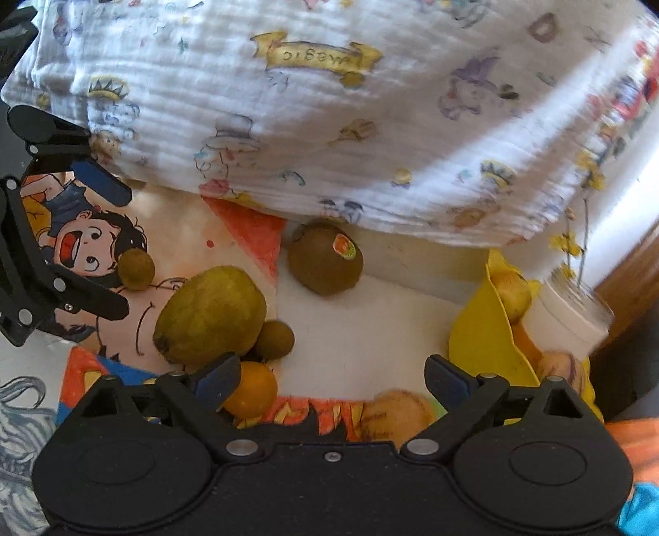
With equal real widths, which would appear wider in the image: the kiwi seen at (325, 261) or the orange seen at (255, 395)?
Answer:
the orange
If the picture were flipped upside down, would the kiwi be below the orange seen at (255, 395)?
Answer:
yes
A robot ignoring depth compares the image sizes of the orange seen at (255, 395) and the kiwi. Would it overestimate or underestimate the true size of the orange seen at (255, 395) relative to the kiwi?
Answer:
overestimate
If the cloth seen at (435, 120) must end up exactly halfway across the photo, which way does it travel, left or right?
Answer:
left
